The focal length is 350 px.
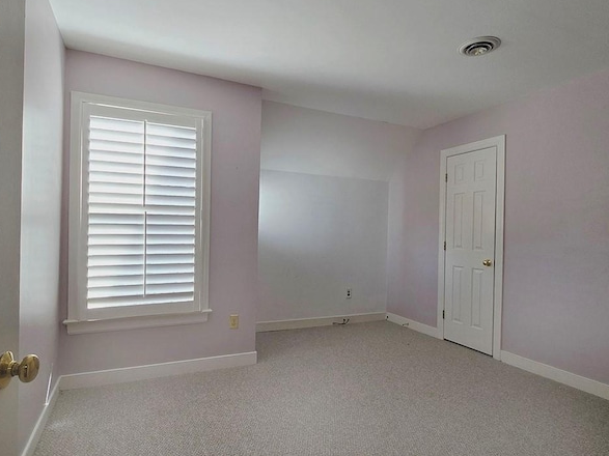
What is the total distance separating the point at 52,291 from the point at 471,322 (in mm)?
3651

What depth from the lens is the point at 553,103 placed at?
2.98m

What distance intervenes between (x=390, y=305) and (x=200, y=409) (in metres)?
3.11

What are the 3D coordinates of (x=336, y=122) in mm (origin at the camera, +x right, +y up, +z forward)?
(355, 1163, 3937)

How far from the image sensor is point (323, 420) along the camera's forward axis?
7.19ft

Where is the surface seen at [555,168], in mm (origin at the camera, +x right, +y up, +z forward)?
(2076, 492, 2953)

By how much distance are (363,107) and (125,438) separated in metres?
3.33

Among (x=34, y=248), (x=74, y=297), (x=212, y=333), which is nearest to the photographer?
(x=34, y=248)

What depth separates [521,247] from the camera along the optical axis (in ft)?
10.5

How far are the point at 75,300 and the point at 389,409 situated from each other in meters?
2.29

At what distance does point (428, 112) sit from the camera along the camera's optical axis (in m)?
3.72

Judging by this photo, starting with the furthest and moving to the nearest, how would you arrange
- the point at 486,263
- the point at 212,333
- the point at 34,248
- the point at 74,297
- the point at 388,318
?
the point at 388,318 > the point at 486,263 > the point at 212,333 > the point at 74,297 > the point at 34,248

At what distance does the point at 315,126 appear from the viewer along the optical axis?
389cm

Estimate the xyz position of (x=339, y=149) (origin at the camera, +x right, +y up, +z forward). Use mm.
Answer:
(420, 933, 4240)

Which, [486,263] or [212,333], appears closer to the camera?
[212,333]

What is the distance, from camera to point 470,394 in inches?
102

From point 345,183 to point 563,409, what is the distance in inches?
123

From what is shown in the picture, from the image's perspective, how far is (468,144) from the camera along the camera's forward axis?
3726 mm

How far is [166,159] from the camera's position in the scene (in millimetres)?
2735

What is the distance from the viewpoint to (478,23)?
2.10 metres

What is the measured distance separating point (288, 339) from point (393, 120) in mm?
2711

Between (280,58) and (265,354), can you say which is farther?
(265,354)

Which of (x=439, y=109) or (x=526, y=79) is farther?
(x=439, y=109)
